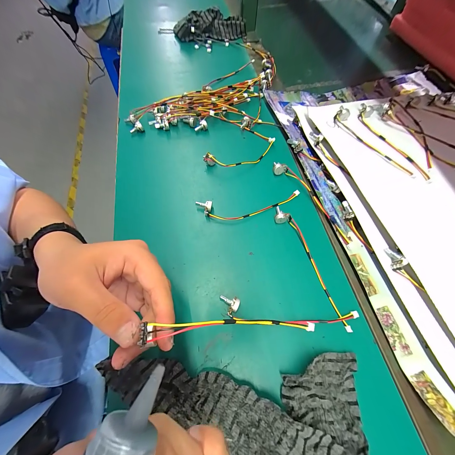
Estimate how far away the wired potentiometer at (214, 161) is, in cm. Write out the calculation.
Edges: (202, 158), (274, 141)
Physical span ≈ 12.5 cm
Span in the image = √((274 − 202)² + (158 − 141)²) = 74 px
Focal length ≈ 190 px
Depth = focal length × physical span ÷ span in the image = 190 × 12.5 ÷ 74 = 32.1 cm
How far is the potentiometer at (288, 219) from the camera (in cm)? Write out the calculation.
Edges: (274, 216), (352, 331)
Physical span ≈ 18.4 cm
Span in the image = √((352 − 274)² + (331 − 216)²) = 139 px
Depth = focal length × physical span ÷ span in the image = 190 × 18.4 ÷ 139 = 25.2 cm
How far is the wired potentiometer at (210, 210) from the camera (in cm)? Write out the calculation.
Edges: (196, 205), (300, 193)
Physical span ≈ 15.7 cm
Span in the image = √((300 − 196)² + (205 − 193)²) = 105 px
Depth = focal length × physical span ÷ span in the image = 190 × 15.7 ÷ 105 = 28.4 cm
